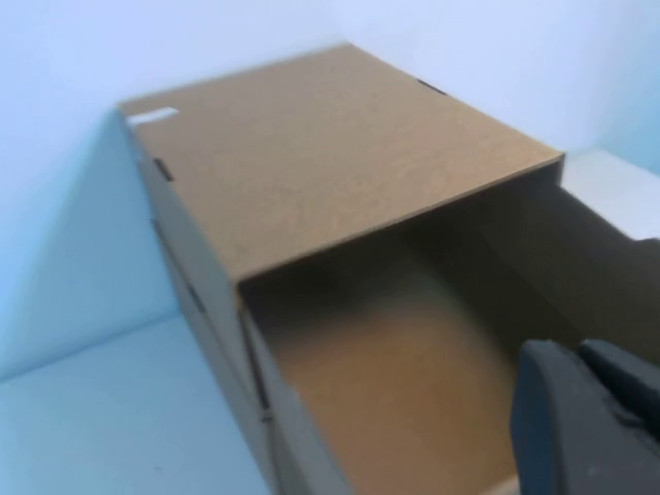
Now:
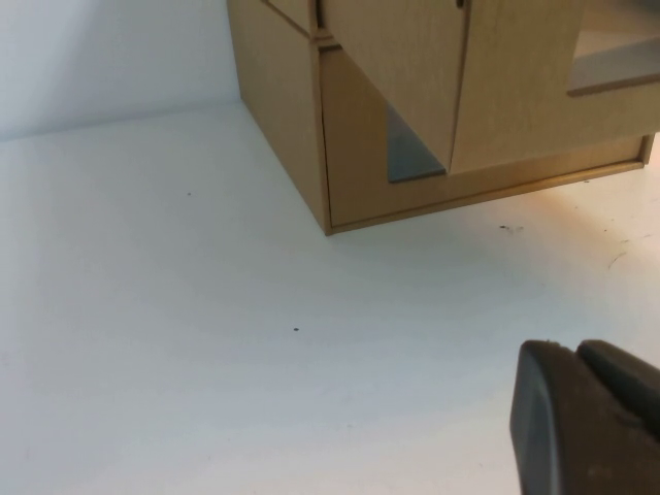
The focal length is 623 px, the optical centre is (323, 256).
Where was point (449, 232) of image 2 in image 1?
out of view
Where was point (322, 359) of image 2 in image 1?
out of view
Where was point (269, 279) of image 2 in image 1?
out of view
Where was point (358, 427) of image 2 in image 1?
out of view
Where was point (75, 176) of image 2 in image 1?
[44, 456]
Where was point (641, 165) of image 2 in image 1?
hidden
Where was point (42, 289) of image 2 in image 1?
out of view
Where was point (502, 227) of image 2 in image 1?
out of view
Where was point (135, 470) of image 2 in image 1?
out of view
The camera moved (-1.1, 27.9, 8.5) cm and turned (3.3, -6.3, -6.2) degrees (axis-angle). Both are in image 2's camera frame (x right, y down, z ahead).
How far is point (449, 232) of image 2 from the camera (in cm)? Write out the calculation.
In image 1: out of view, so can't triangulate
Depth ≈ 44.6 cm
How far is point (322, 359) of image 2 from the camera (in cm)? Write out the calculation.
In image 1: out of view, so can't triangulate
Depth ≈ 34.2 cm
